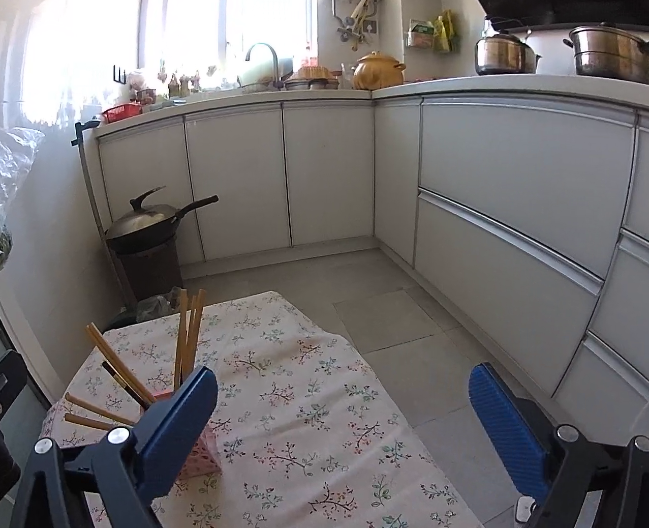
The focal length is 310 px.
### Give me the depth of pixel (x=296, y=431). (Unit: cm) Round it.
39

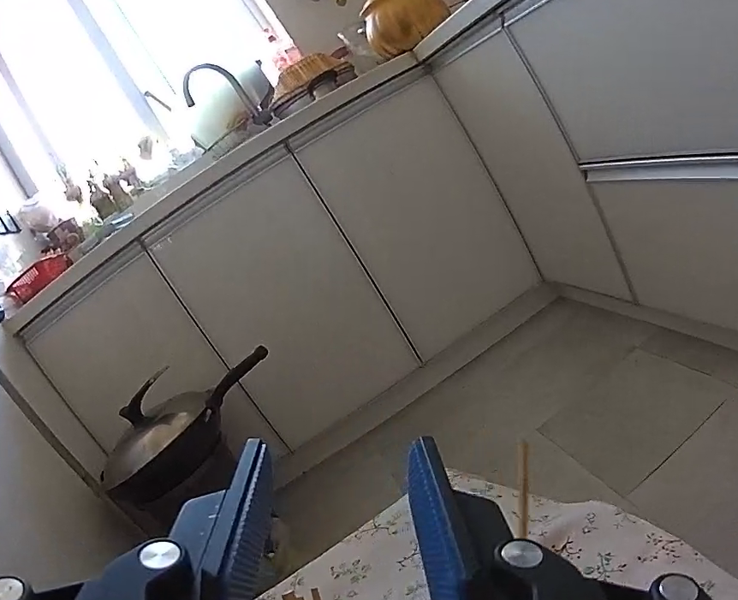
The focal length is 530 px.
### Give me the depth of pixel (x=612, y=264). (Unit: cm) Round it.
103

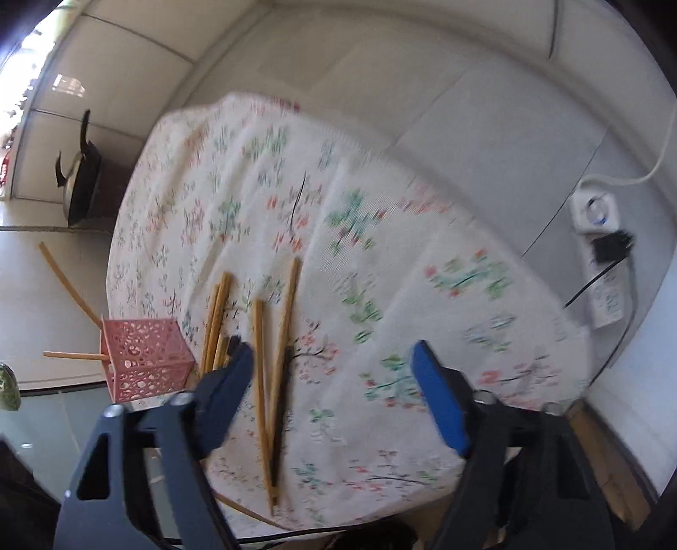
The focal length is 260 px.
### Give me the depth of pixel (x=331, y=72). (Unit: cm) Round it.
49

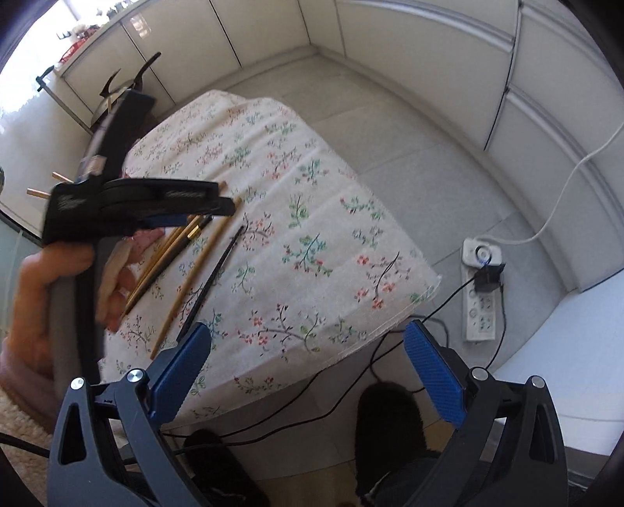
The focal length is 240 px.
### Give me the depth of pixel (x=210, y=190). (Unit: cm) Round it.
16

